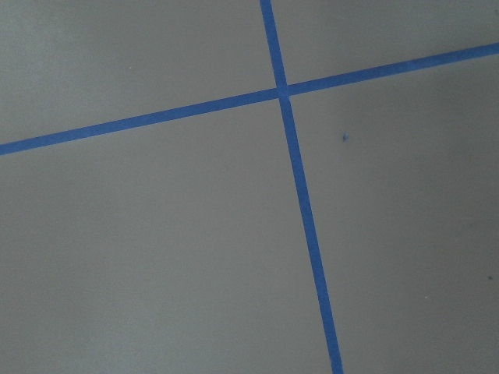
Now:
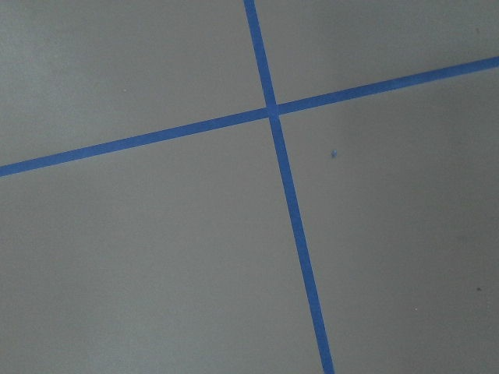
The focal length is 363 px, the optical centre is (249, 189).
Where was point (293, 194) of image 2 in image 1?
[302, 178]
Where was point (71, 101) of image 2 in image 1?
[74, 78]
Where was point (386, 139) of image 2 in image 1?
[399, 123]
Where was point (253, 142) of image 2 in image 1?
[261, 123]
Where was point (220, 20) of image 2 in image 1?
out of view
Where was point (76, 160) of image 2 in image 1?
[79, 140]
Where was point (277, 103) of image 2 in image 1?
[288, 83]
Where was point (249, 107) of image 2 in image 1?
[259, 87]
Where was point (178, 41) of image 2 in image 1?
[187, 18]
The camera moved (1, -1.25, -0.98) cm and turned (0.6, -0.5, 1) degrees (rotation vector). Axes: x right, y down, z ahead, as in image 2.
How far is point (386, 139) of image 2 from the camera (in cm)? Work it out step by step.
Same point in image 1: (399, 123)
Lens distortion: small
With the camera's turn undone = (399, 123) rotated by (-0.6, 0.5, -1) degrees = (401, 124)
Disparity in x = 401 − 386 = 15 px
Pixels from centre = 401 − 249 = 152 px
Depth = (focal length × move right − pixels from centre × move ahead) ÷ disparity = (363 × 1 − 152 × (-0.98)) ÷ 15 = (363 − (-148.96)) ÷ 15 = 511.96 ÷ 15 = 34.1 cm
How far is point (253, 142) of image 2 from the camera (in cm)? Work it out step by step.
Same point in image 1: (261, 123)
Lens distortion: small
With the camera's turn undone = (261, 123) rotated by (-0.6, 0.5, -1) degrees = (263, 127)
Disparity in y = 127 − 142 = -15 px
Pixels from centre = 127 − 189 = -62 px
Depth = (focal length × move down − pixels from centre × move ahead) ÷ disparity = (363 × (-1.25) − (-62) × (-0.98)) ÷ (-15) = (-453.75 − 60.76) ÷ (-15) = -514.51 ÷ (-15) = 34.3 cm
